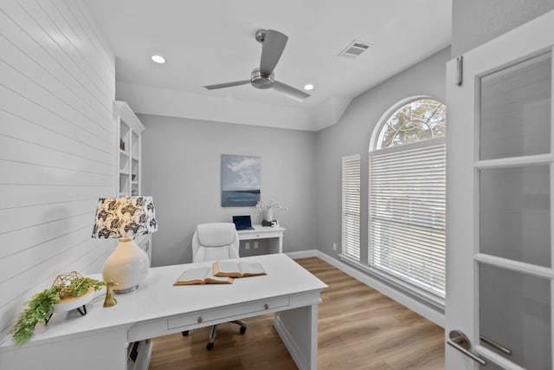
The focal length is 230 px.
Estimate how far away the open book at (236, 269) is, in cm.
168.3
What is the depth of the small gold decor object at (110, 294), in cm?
122.5
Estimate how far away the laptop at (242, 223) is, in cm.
375.8
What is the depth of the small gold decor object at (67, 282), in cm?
112.5
